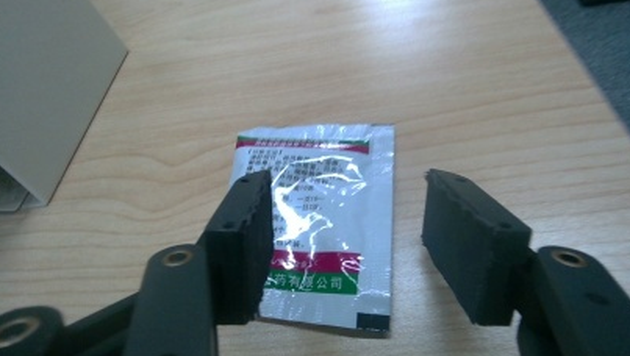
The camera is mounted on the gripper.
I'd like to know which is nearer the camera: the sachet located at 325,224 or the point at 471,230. The point at 471,230 is nearer the lens.
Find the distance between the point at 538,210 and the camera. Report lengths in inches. The camera is 4.6 in from the point at 538,210.
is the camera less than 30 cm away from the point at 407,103 Yes
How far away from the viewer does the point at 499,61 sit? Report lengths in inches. Looks like 6.1 in.
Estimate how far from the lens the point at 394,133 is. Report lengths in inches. About 5.8 in.
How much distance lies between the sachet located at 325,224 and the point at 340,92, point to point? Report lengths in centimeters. Just about 7.4 cm.
